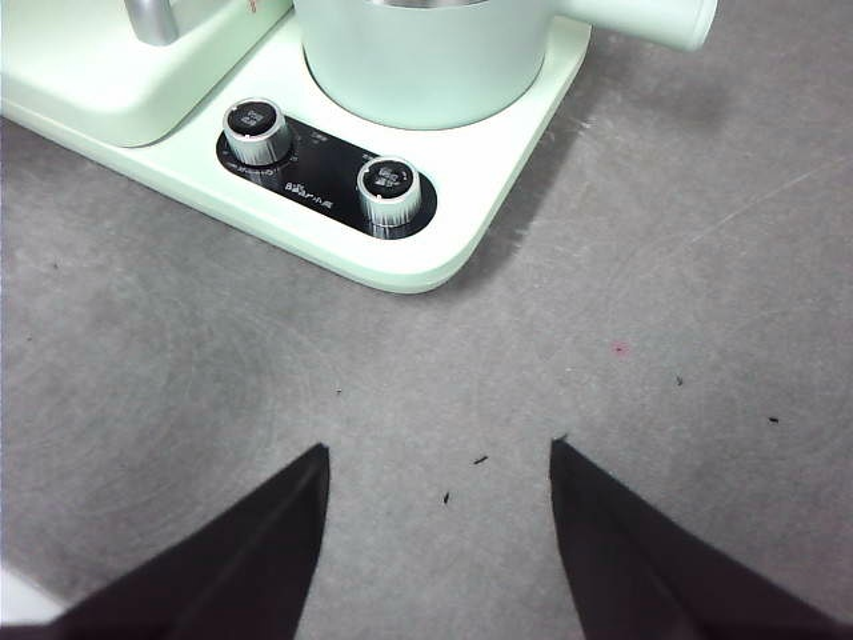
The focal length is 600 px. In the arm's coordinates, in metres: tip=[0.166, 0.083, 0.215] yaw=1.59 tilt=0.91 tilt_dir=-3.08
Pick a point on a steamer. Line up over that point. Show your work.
Steamer: at (420, 55)
Going straight down, the gripper lands at: (454, 589)
Offset right in the image ≈ -0.014 m
Offset up in the image ≈ 0.237 m
Image right, in the arm's axes = (cos(yaw), sin(yaw)) = (cos(1.59), sin(1.59)) = (-0.019, 1.000)
Image up, in the arm's axes = (-sin(yaw), cos(yaw)) = (-1.000, -0.019)
Move = offset right · image right + offset up · image up = -0.014 · (-0.019, 1.000) + 0.237 · (-1.000, -0.019) = (-0.237, -0.019) m
New position = tip + move = (0.166, 0.083) + (-0.237, -0.019) = (-0.071, 0.064) m
Length of the move = √((-0.237)² + (-0.019)²) = 0.238 m
Already lined up (within 0.02 m)? 0.238 ≥ 0.02, so no
